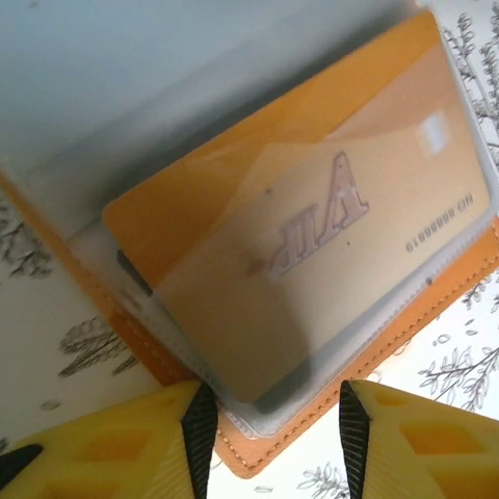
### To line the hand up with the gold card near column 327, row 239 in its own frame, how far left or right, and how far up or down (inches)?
0.4 in to the right / 1.4 in up.

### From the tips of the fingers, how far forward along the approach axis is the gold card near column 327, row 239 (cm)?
1.2 cm.

